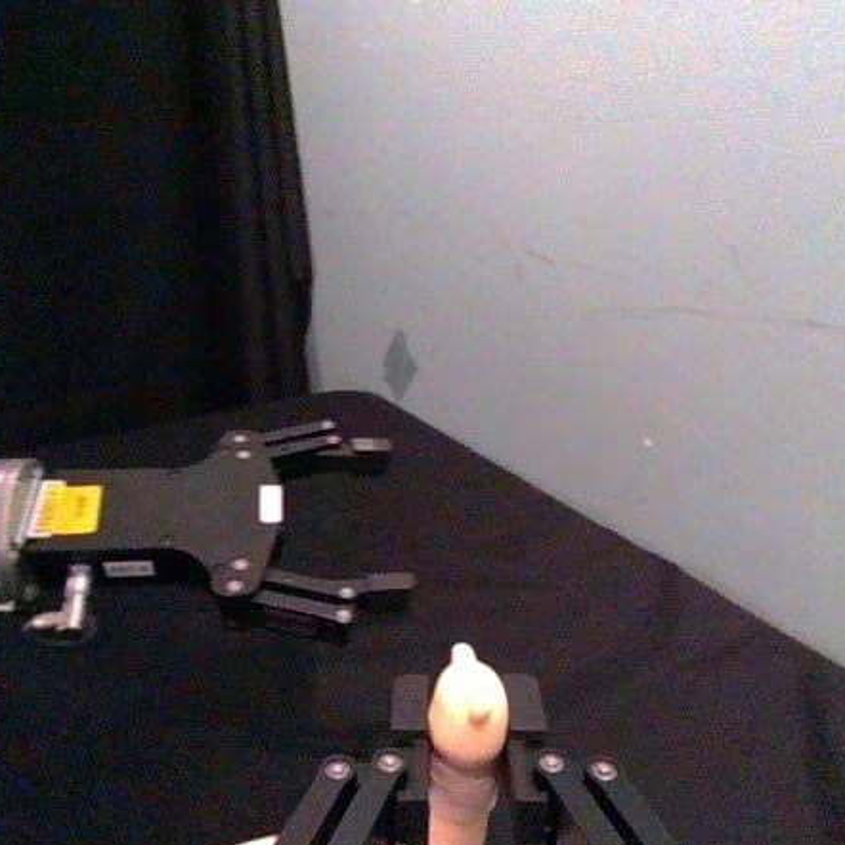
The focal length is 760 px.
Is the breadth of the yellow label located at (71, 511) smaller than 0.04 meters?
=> yes
